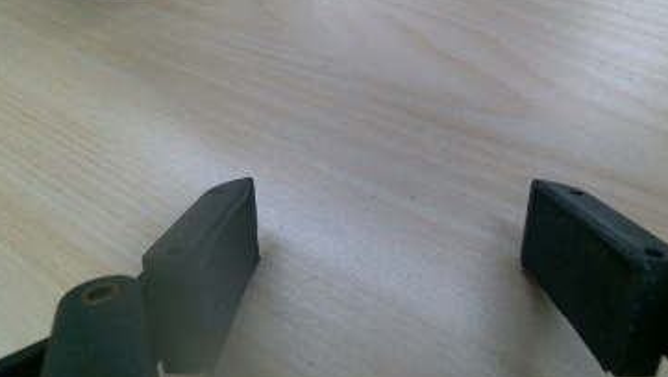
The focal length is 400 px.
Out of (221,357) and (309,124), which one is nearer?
(221,357)

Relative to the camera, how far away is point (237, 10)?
156mm

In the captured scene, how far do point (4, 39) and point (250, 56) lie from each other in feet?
0.306

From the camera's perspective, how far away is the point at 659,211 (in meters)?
0.107

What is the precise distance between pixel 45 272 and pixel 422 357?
99mm

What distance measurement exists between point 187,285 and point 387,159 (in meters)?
0.072

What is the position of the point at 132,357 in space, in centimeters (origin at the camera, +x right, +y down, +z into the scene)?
(-2.5, 2.1, 5.1)

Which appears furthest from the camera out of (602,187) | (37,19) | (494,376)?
(37,19)

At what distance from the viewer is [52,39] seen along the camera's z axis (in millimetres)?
153

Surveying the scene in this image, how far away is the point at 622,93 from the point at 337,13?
0.340 feet

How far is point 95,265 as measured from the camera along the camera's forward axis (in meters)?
0.109

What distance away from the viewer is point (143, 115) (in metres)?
0.133

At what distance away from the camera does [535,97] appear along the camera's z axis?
0.128 meters

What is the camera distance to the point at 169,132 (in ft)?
0.423

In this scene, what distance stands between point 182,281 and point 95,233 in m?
0.065

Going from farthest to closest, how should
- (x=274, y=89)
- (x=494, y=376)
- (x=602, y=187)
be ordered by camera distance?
(x=274, y=89) > (x=602, y=187) > (x=494, y=376)

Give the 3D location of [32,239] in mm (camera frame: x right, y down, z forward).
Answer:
(-82, 14, 114)

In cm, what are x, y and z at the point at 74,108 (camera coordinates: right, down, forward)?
(-8.5, -2.7, 13.6)

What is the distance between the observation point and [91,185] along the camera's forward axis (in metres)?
0.121

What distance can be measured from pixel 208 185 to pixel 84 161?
0.040 meters

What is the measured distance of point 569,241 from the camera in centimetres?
7.3

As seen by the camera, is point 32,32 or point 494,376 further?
point 32,32

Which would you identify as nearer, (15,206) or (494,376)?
(494,376)
